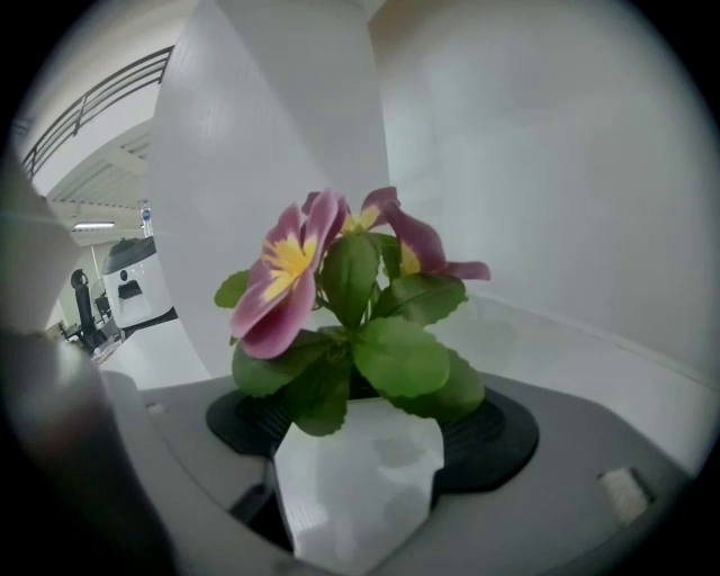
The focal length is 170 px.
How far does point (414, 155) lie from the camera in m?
0.220

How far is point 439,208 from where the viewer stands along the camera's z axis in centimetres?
21.6

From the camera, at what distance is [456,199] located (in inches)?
7.42

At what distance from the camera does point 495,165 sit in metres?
0.131

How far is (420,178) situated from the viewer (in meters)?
0.227

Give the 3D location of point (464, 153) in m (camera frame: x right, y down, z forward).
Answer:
(0.121, -0.156, 0.155)

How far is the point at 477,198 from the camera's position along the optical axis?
0.537 ft

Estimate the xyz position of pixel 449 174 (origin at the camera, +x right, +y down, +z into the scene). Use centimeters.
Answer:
(11.2, -14.1, 18.4)

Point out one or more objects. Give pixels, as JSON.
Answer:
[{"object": "blooms", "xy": [289, 261]}, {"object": "small white faceted pot", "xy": [354, 474]}]

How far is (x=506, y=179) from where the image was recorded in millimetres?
127

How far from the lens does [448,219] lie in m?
0.210
